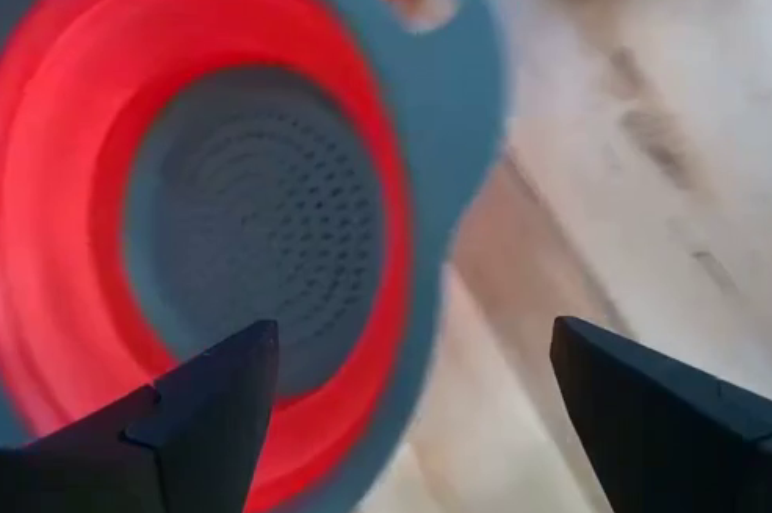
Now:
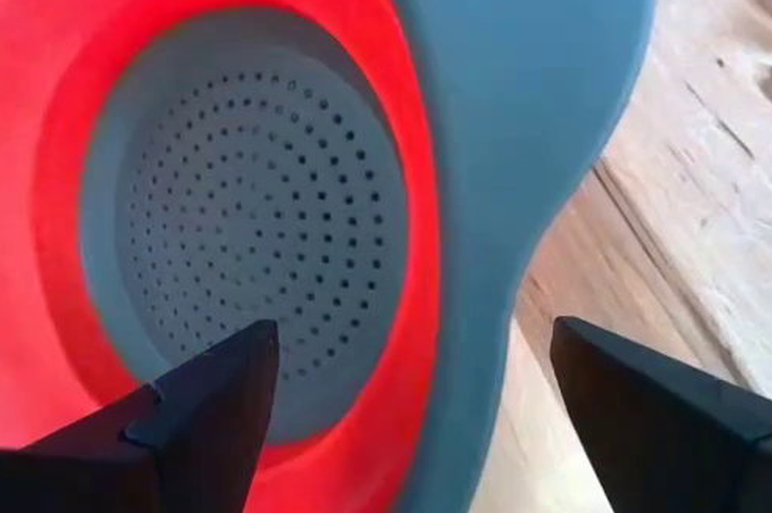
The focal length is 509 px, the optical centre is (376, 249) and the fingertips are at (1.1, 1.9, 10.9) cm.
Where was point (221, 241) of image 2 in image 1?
[240, 242]
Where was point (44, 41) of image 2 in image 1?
[100, 96]
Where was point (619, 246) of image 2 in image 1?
[534, 233]
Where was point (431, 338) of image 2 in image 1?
[402, 311]
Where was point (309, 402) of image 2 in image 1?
[309, 364]
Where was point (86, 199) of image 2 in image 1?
[130, 217]
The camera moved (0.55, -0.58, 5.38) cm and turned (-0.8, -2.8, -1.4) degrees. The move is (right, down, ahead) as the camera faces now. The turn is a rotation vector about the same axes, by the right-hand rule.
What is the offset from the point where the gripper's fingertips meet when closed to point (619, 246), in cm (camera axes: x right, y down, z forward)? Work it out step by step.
Same point in image 1: (534, 233)
Lens distortion: small
Without the rotation = (534, 233) rotated by (0.8, 2.8, 1.4) degrees = (562, 230)
Parallax in x = 562 - 619 = -57 px
Pixels from centre = 562 - 376 = 186 px
Depth = (focal length * move right - pixels from centre * move ahead) / parallax = (509 * 0.55 - 186 * 5.38) / (-57) = (279.95 - 1000.68) / (-57) = -720.73 / (-57) = 12.6 cm
Right of the camera = (x - centre x) * depth / focal length = (619 - 376) * 12.6 / 509 = 6.0 cm
Down from the camera = (y - centre y) * depth / focal length = (246 - 249) * 12.6 / 509 = -0.1 cm
Offset = (right, down, depth) - fingertips = (6.0, -0.1, 12.6) - (1.1, 1.9, 10.9) = (4.9, -2.0, 1.7) cm
Between the fingers? no
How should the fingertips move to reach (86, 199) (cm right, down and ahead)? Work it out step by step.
Same point in image 1: (130, 217)
Lens distortion: small
Without the rotation = (130, 217) rotated by (0.8, 2.8, 1.4) degrees = (161, 205)
Parallax in x = 161 - 86 = 75 px
Pixels from centre = 161 - 376 = -215 px
Depth = (focal length * move right - pixels from centre * move ahead) / parallax = (509 * 0.55 - (-215) * 5.38) / 75 = (279.95 - (-1156.7)) / 75 = 1436.65 / 75 = 19.2 cm
Right of the camera = (x - centre x) * depth / focal length = (86 - 376) * 19.2 / 509 = -10.9 cm
Down from the camera = (y - centre y) * depth / focal length = (199 - 249) * 19.2 / 509 = -1.9 cm
Offset = (right, down, depth) - fingertips = (-10.9, -1.9, 19.2) - (1.1, 1.9, 10.9) = (-12.0, -3.8, 8.3) cm
Between the fingers? no
